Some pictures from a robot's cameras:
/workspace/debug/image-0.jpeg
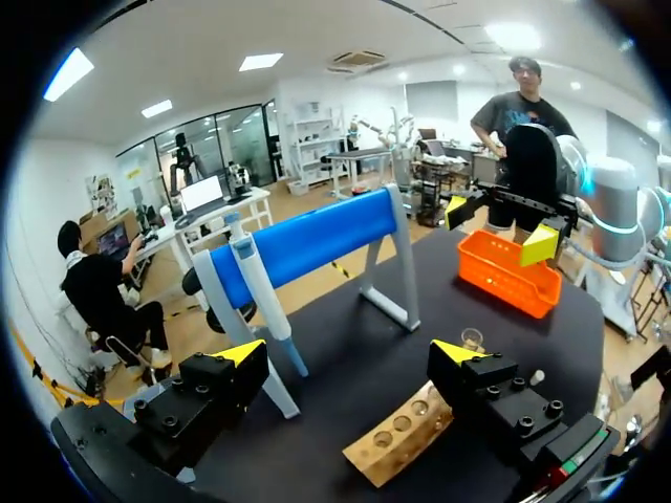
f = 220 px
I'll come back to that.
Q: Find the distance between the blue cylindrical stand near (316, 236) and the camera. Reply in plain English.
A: It's roughly 26.9 centimetres from the lens.
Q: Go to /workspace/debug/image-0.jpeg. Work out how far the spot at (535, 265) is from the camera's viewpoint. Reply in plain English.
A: 43.9 centimetres or so.
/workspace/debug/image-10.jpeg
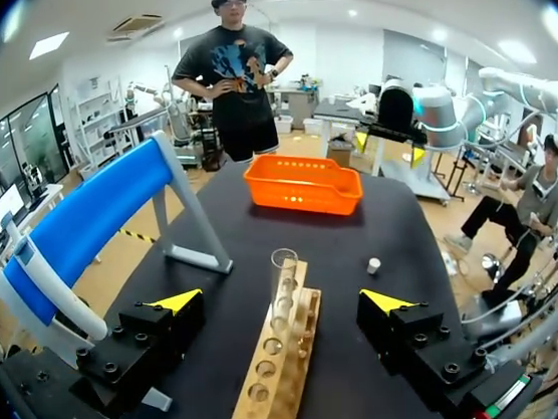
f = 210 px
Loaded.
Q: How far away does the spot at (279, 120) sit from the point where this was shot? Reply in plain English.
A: Estimated at 353.0 centimetres.
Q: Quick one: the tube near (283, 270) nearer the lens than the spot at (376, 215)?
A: yes
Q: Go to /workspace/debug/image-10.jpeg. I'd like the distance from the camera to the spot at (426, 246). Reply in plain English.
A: The depth is 42.9 centimetres.
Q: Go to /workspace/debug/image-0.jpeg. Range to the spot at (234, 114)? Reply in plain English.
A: I'd say 399.8 centimetres.
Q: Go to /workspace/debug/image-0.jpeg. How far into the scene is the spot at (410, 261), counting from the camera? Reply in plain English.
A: Approximately 36.4 centimetres.
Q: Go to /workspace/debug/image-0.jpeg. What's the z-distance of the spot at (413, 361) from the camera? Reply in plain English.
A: About 36.4 centimetres.
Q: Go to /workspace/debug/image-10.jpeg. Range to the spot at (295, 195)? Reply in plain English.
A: Its depth is about 51.3 centimetres.
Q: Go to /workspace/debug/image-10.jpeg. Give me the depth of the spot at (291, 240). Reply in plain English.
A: It's roughly 46.5 centimetres from the lens.
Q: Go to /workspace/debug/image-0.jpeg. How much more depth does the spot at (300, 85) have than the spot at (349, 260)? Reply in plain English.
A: Estimated 135.6 centimetres.
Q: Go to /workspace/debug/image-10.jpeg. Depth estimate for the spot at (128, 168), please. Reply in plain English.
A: It's about 20.9 centimetres away.
